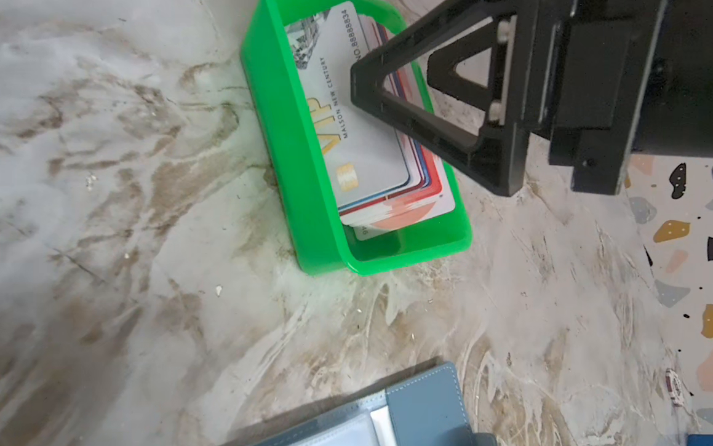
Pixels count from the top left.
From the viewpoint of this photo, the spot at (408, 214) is 20.6 centimetres away.
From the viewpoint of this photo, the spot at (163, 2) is 18.9 centimetres away.
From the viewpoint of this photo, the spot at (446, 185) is 20.6 centimetres away.
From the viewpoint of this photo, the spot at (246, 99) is 20.2 centimetres away.
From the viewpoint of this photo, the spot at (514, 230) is 34.4 centimetres away.
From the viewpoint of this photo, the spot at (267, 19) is 17.9 centimetres away.
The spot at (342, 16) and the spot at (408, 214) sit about 9.0 centimetres from each other.
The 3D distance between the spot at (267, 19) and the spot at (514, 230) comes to 24.7 centimetres.
